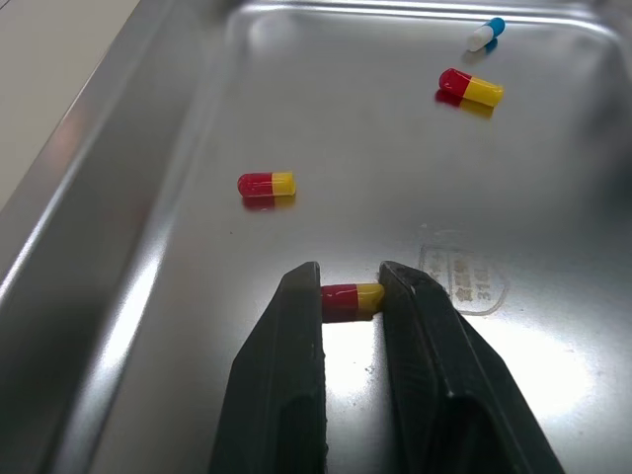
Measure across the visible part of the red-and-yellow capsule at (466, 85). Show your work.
Actual span ≈ 2.2 cm
Endpoints: (441, 76), (501, 99)
Span in the image = √((501 - 441)² + (99 - 76)²) = 64 px
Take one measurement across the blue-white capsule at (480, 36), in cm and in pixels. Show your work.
Actual span ≈ 1.7 cm
Endpoints: (467, 46), (503, 21)
Span in the image = √((503 - 467)² + (46 - 21)²) = 44 px
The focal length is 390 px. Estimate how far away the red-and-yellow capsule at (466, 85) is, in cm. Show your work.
Distance from the camera = focal length × actual span / span in the image = 390 × 2.2 / 64 = 13.4 cm
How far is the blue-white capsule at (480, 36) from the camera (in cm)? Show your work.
Distance from the camera = focal length × actual span / span in the image = 390 × 1.7 / 44 = 15.1 cm
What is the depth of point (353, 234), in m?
0.114
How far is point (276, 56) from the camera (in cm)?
16.2
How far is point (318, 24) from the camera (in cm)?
17.5
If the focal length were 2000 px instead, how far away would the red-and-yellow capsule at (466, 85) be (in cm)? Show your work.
Distance from the camera = focal length × actual span / span in the image = 2000 × 2.2 / 64 = 68.8 cm
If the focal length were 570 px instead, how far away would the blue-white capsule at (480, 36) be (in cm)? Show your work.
Distance from the camera = focal length × actual span / span in the image = 570 × 1.7 / 44 = 22.0 cm
